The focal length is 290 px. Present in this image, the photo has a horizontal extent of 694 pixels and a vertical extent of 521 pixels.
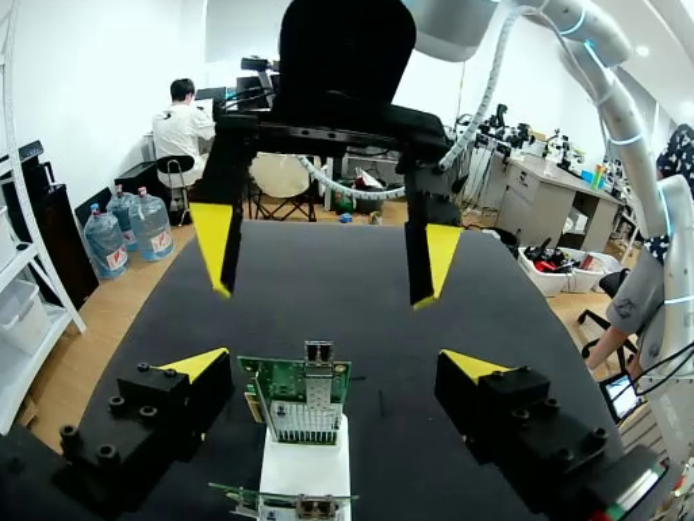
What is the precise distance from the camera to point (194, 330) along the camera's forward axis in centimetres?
33.7

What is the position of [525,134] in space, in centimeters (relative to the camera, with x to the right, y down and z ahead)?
(132.5, -90.0, 163.9)

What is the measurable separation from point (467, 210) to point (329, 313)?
2615 mm

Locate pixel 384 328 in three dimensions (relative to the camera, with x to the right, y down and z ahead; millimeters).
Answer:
(52, 92, 378)

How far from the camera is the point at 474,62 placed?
2212mm

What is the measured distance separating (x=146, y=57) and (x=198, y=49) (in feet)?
2.126

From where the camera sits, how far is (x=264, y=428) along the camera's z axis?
24.5 centimetres

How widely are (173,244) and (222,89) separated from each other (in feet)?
5.461

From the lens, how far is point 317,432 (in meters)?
0.198

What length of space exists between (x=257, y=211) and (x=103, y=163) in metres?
1.415

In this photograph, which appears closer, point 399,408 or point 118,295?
point 399,408

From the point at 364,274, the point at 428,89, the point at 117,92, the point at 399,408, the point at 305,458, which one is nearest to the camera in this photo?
the point at 305,458

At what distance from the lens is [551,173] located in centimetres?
151.4

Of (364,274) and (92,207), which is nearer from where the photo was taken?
(364,274)

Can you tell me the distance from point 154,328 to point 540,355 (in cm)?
55.9

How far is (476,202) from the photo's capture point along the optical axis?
2549 mm

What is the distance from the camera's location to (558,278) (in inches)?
58.98

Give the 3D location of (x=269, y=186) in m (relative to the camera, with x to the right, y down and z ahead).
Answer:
(-0.475, -0.459, 1.674)

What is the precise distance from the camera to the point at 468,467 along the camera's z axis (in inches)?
8.45

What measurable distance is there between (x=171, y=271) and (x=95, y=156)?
80.30 inches

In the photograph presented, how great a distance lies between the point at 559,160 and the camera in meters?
2.181

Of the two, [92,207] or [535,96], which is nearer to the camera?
[92,207]

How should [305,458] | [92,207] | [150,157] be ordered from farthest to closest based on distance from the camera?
[150,157] > [92,207] > [305,458]
